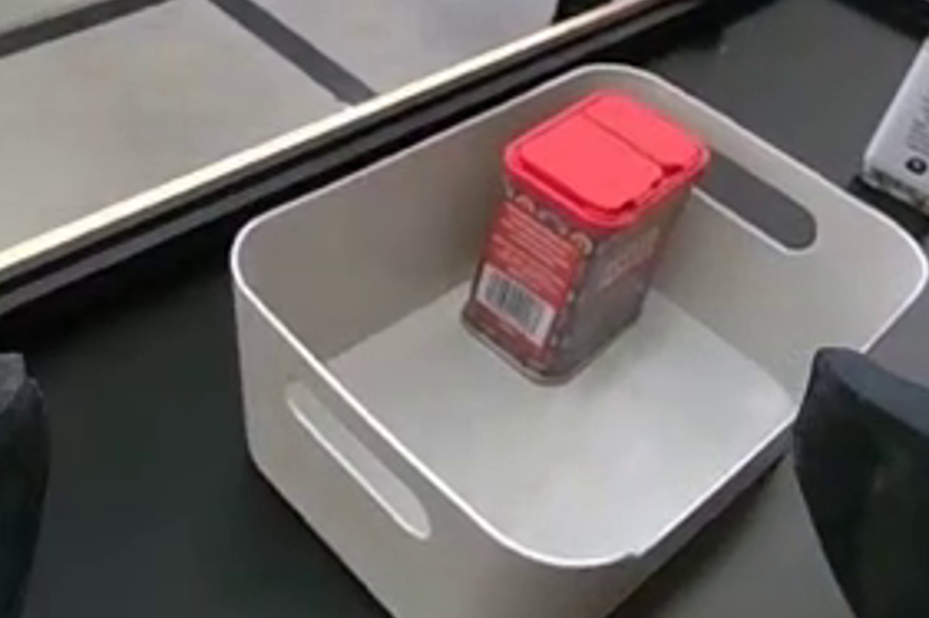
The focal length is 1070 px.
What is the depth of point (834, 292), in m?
0.358
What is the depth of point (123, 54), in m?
2.171
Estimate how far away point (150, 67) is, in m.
2.135
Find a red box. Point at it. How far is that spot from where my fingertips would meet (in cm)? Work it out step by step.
Where the fingertips would meet: at (423, 411), depth ≈ 11.0 cm
Red box: at (580, 239), depth ≈ 33.6 cm
Ahead = object depth - fingertip depth = 33.6 - 11.0 = 22.6 cm
Right of the fingertips ≈ 7.0 cm
Down from the fingertips ≈ -1.4 cm
Distance = sqrt(ahead^2 + right^2 + down^2) = sqrt(22.6^2 + 7.0^2 + (-1.4)^2) = 23.7 cm
